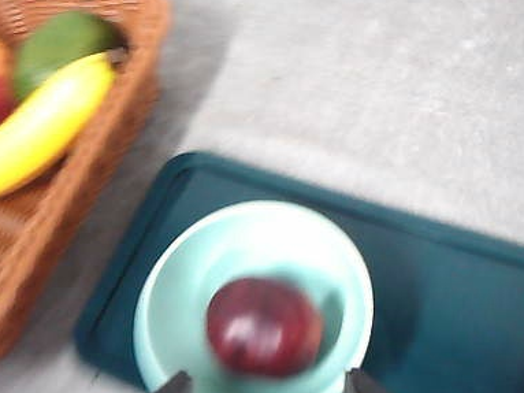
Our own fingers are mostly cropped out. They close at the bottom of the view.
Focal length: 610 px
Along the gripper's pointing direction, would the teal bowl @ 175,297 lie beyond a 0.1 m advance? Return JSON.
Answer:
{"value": true}
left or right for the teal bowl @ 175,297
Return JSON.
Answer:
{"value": "left"}
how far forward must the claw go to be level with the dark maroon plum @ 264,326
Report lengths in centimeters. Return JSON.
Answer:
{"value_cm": 16.5}
